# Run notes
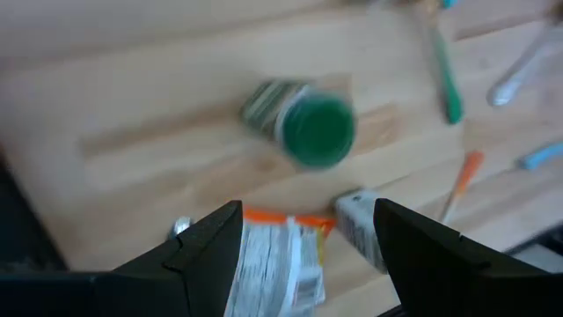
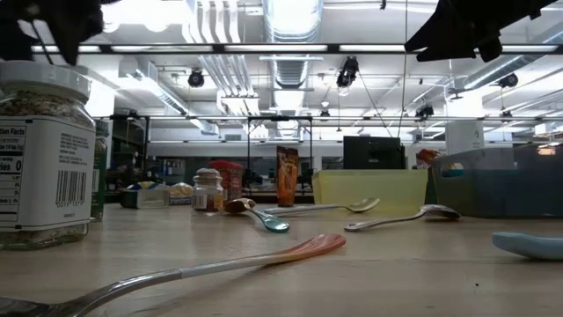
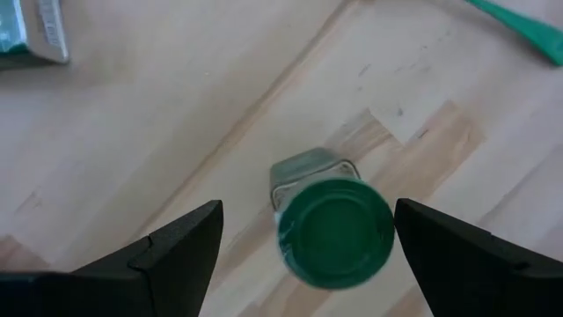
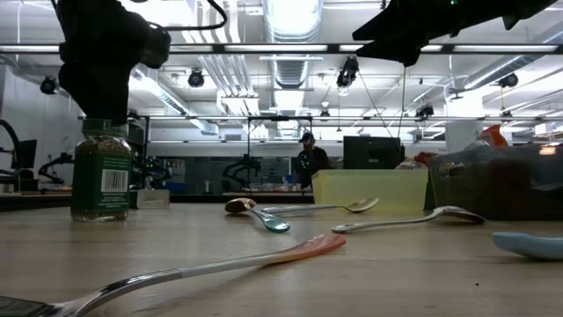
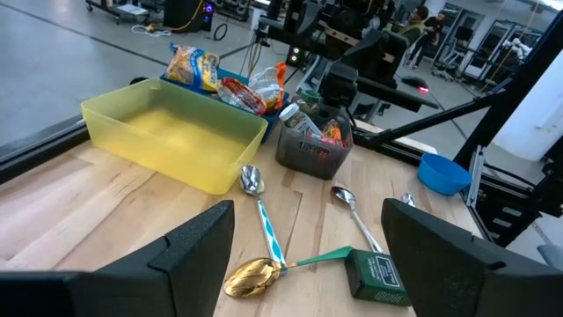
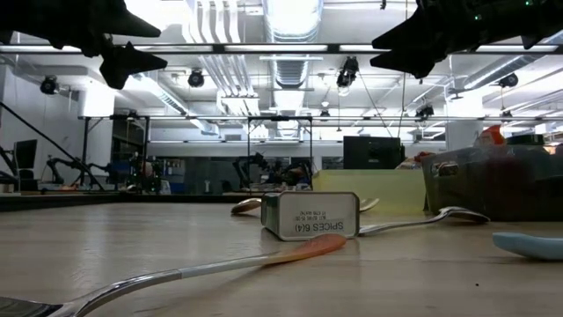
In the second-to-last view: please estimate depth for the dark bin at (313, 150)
52.7 centimetres or so.

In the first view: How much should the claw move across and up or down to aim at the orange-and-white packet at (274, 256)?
Move 1.9 centimetres to the left and 10.8 centimetres down.

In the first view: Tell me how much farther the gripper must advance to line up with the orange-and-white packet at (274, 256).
That'd be 10.9 centimetres.

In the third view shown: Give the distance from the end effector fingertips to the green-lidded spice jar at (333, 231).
1.1 centimetres, roughly.

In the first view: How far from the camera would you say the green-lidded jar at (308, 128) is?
The green-lidded jar at (308, 128) sits about 15.6 centimetres away.

